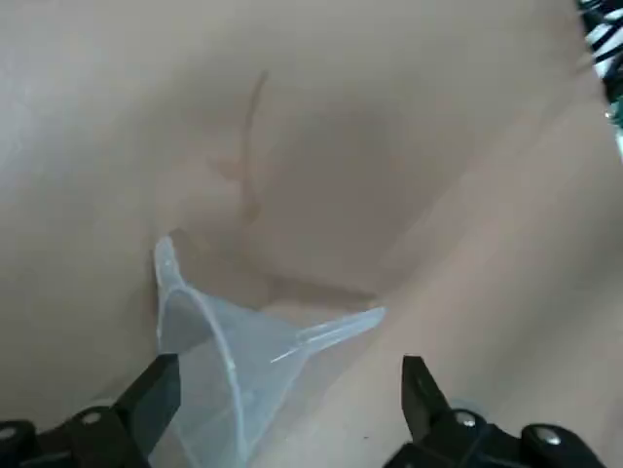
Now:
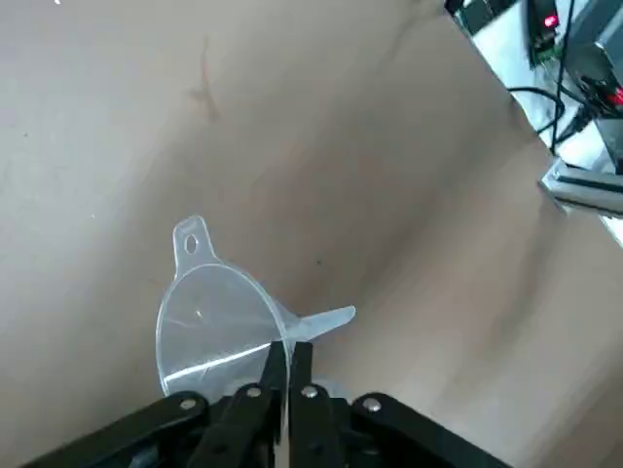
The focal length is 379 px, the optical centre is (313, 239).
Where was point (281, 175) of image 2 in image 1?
[340, 311]
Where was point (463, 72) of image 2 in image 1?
[601, 184]
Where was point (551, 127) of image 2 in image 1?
out of view
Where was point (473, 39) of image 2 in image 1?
[622, 141]
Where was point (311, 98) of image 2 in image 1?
[409, 198]
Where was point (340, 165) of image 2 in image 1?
[425, 299]
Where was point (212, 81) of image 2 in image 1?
[260, 150]
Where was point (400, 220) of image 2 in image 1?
[483, 377]
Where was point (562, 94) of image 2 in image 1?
out of view
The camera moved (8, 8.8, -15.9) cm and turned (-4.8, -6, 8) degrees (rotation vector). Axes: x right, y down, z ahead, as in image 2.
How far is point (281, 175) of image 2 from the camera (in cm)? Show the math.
Match in image 1: (340, 311)
Lens distortion: small
Corrected for the turn = (340, 311) rotated by (4.8, 6, -8) degrees = (387, 272)
Disparity in x = 387 - 281 = 106 px
Pixels from centre = 387 - 313 = 74 px
Depth = (focal length * move right - pixels from centre * move ahead) / disparity = (379 * 8 - 74 * (-15.9)) / 106 = (3032 - (-1176.6)) / 106 = 4208.6 / 106 = 39.7 cm
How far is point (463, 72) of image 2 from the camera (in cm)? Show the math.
Match in image 1: (601, 184)
Lens distortion: small
Corrected for the turn = (601, 184) rotated by (4.8, 6, -8) degrees = (662, 97)
Disparity in x = 662 - 463 = 199 px
Pixels from centre = 662 - 313 = 349 px
Depth = (focal length * move right - pixels from centre * move ahead) / disparity = (379 * 8 - 349 * (-15.9)) / 199 = (3032 - (-5549.1)) / 199 = 8581.1 / 199 = 43.1 cm
